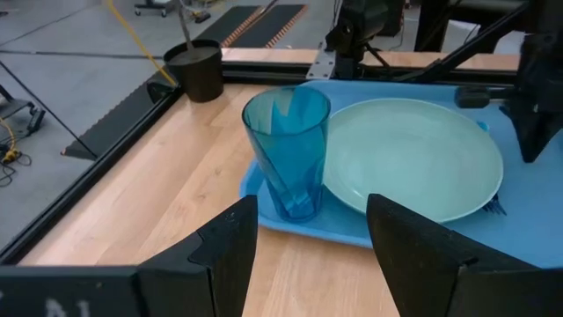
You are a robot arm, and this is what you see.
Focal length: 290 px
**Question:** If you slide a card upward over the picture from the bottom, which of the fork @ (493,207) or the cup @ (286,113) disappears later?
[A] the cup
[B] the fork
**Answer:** [A] the cup

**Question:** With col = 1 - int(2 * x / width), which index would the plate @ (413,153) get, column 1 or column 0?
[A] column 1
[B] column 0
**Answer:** [B] column 0

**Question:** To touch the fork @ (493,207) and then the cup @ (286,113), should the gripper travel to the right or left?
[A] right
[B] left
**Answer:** [B] left

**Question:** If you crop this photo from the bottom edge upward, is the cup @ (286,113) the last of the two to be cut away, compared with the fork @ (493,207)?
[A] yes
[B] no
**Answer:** [A] yes

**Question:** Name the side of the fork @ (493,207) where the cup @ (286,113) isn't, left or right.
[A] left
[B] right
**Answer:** [B] right

